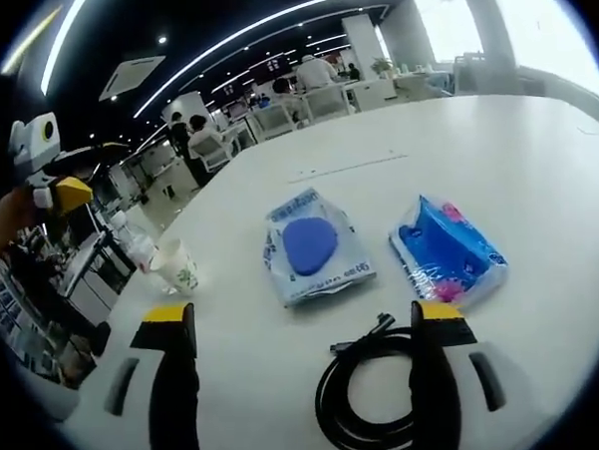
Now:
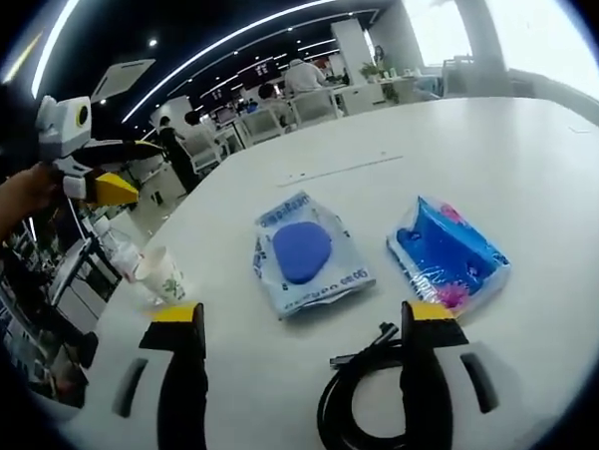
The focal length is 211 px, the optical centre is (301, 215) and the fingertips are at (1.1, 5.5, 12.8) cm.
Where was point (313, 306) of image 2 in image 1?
[317, 296]
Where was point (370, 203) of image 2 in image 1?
[375, 200]
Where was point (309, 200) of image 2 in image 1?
[318, 196]
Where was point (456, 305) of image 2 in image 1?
[452, 301]
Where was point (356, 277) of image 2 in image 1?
[358, 270]
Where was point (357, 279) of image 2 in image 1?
[359, 272]
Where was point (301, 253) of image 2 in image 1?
[308, 247]
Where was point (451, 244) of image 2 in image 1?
[450, 243]
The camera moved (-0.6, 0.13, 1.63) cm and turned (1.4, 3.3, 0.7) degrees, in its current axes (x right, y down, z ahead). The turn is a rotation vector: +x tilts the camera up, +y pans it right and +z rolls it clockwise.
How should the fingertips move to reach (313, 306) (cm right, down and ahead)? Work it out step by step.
Match in image 1: (317, 296)
Lens distortion: small
Corrected for the turn = (317, 296) rotated by (-1.4, -3.3, -0.7) degrees = (306, 302)
Parallax in x = 306 - 313 = -7 px, too small to triangulate
Depth ≈ 20.9 cm
Right of the camera ≈ 1.2 cm
Down from the camera ≈ 9.7 cm
Offset = (right, down, depth) - fingertips = (1.2, 9.7, 20.9) - (1.1, 5.5, 12.8) = (0.1, 4.2, 8.1) cm
Between the fingers? no
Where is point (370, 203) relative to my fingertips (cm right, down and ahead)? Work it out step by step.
Match in image 1: (375, 200)
Lens distortion: small
Corrected for the turn = (375, 200) rotated by (-1.4, -3.3, -0.7) degrees = (361, 205)
Parallax in x = 361 - 370 = -9 px, too small to triangulate
Depth ≈ 32.1 cm
Right of the camera ≈ 10.8 cm
Down from the camera ≈ -1.9 cm
Offset = (right, down, depth) - fingertips = (10.8, -1.9, 32.1) - (1.1, 5.5, 12.8) = (9.7, -7.4, 19.3) cm
Between the fingers? no
